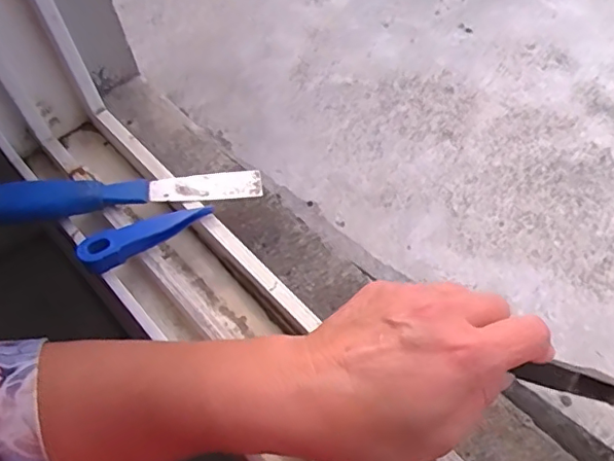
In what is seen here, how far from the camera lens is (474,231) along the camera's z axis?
2554mm

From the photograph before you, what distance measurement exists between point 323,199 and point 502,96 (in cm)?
99.9

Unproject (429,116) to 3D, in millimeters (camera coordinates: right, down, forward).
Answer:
(590, -548, 2800)

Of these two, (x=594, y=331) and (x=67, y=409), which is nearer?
(x=67, y=409)

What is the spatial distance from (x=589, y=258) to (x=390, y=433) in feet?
7.976

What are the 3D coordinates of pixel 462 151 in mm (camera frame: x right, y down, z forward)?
(723, -366, 2701)

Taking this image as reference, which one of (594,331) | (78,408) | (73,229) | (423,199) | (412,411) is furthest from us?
(423,199)

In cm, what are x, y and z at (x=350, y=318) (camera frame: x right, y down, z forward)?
(2.0, 4.0, 26.4)

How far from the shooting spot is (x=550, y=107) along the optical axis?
2702 mm

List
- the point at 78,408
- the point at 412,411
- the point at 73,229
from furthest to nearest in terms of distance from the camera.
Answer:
the point at 73,229 → the point at 78,408 → the point at 412,411

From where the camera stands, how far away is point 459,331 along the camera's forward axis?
0.798 ft

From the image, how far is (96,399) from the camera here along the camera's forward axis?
271 mm

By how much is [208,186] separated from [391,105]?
2.558 metres

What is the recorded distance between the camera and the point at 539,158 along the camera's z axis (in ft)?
8.558

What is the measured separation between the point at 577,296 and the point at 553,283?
10.4cm

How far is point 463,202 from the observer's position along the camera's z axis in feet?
8.570

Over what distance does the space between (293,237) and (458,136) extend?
2.483 meters

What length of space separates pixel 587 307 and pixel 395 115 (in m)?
1.217

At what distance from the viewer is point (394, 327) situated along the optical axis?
249mm

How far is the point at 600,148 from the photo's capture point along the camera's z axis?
2577 millimetres

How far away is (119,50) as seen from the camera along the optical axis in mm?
486

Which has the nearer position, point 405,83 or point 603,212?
point 603,212

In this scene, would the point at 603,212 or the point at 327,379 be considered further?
the point at 603,212
